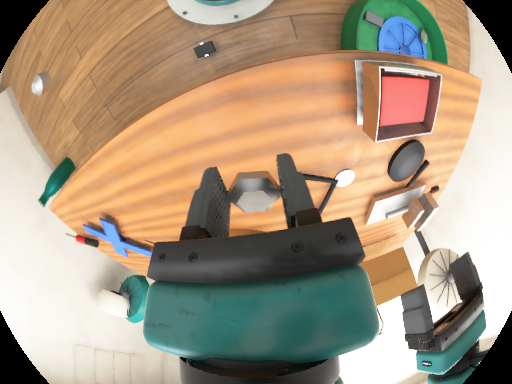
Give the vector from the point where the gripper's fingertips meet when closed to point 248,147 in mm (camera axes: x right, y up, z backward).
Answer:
(-7, 55, -113)

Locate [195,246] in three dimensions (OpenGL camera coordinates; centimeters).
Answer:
(-2.7, -2.4, -6.9)

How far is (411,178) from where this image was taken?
30.0 centimetres

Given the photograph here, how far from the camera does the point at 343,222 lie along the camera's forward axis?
0.206ft

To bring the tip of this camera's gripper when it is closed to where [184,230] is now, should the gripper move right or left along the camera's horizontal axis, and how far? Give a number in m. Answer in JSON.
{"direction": "left", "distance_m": 0.034}

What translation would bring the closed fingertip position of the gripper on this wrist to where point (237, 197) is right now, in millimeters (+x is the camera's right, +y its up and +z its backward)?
(-10, -14, 4)

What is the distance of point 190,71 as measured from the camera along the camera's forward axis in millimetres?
681

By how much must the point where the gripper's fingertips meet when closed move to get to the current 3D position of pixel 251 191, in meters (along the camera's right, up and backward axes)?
(0.001, -0.010, 0.010)

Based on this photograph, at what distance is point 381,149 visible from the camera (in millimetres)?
245

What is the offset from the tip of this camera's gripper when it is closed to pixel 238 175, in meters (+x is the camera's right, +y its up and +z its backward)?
(-0.009, 0.002, 0.008)

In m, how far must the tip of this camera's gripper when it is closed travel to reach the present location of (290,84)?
0.138

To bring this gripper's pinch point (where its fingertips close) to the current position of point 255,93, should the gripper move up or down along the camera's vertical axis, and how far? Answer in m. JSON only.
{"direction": "up", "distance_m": 0.112}

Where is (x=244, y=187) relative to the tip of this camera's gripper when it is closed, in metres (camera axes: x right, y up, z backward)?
(-0.004, -0.007, 0.010)

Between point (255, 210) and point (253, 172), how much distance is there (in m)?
0.032

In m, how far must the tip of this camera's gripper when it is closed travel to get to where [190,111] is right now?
0.143

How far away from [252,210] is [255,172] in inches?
1.25

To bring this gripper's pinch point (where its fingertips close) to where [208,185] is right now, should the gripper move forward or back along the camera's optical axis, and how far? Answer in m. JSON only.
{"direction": "back", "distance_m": 0.025}

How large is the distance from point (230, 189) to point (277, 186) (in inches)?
1.44

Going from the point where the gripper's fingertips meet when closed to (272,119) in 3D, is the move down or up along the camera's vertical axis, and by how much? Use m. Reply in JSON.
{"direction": "up", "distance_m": 0.087}

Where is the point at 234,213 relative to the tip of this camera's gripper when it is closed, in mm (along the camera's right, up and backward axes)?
(-42, -56, -228)
